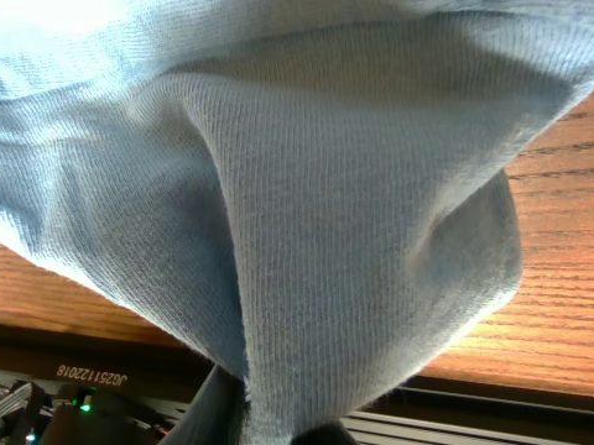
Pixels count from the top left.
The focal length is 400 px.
Can you tell how far point x=569, y=230 is from the camera?
A) 15 cm
B) 11 cm
C) 5 cm
D) 8 cm

B)

What's the z-distance of point x=20, y=82 from the camera?
A) 19 cm
B) 10 cm

B)

Estimate the camera's range to point x=526, y=171.
A) 10 cm
B) 17 cm
C) 5 cm

A)

Verify: point x=134, y=401 has smaller depth from the camera than point x=469, y=87.
A) Yes
B) No

B)

